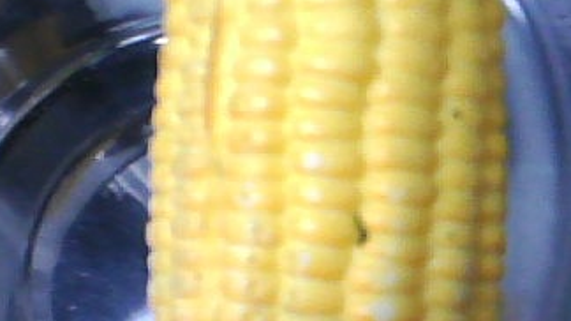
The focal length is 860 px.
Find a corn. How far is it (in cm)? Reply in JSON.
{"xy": [325, 233], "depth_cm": 8.9}
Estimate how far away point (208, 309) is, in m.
0.094
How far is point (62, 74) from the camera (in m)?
0.316
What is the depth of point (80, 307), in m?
0.319
